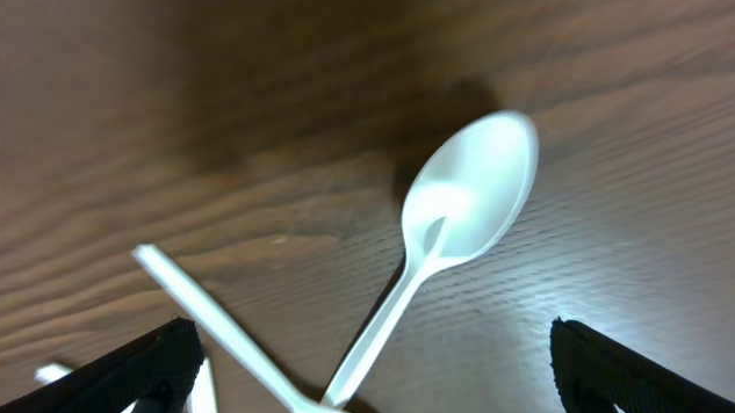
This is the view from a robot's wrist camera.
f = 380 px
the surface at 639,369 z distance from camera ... 0.065 metres
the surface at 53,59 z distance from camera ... 0.152 metres
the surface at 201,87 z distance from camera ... 0.147 metres
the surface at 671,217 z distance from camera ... 0.138 metres
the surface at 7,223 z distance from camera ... 0.175 metres
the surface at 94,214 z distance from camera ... 0.168 metres
